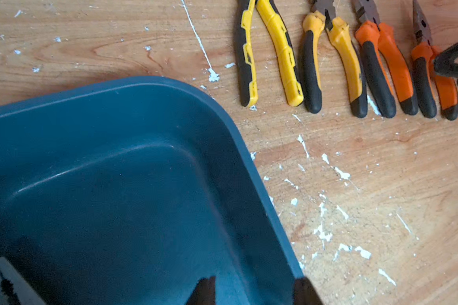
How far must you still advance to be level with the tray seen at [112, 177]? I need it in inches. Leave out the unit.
3.5
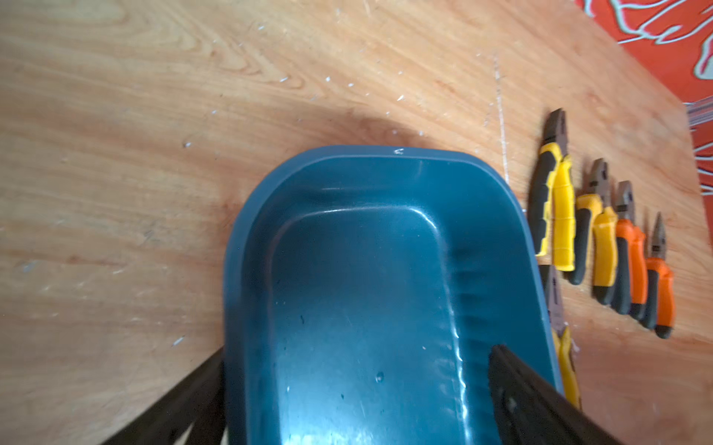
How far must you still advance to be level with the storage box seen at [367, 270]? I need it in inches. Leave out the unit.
2.9
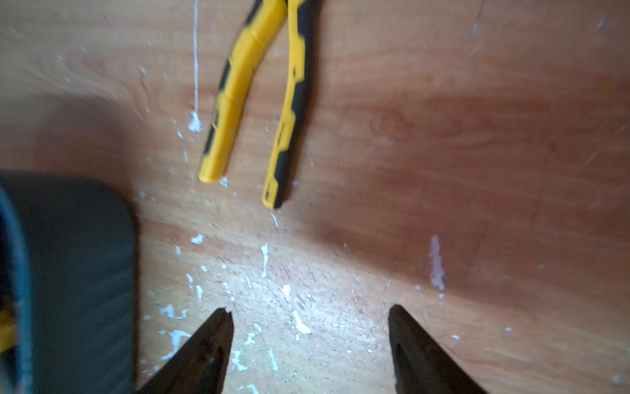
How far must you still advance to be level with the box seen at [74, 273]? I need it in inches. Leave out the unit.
1.2
